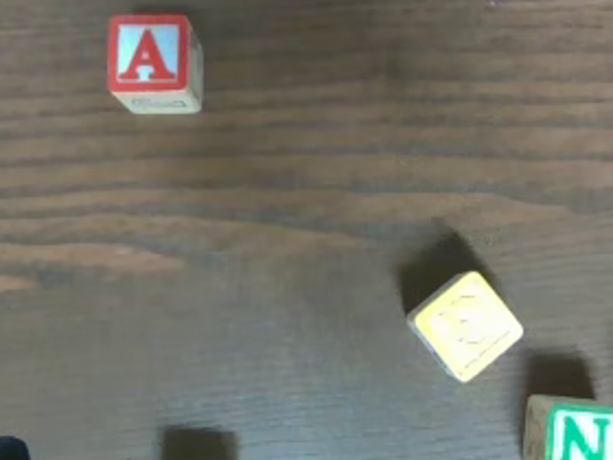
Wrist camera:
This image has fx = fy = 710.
> If a push sent the green-lettered cube @ (572,434) sliding away from the yellow-faced cube @ (465,325), which direction would it head from the camera's viewpoint, right or left?
Right.
> To move the yellow-faced cube @ (465,325) away from the middle of the image, do I slide it right or left?
Right.
> If I flick the green-lettered cube @ (572,434) sideways toward whichever left-or-right border of the image is farthest, does it go left or right?
Left.
> Cropping away the lower part of the picture bit by bit, which of the yellow-faced cube @ (465,325) or the green-lettered cube @ (572,434) is the last to remain?
The yellow-faced cube.
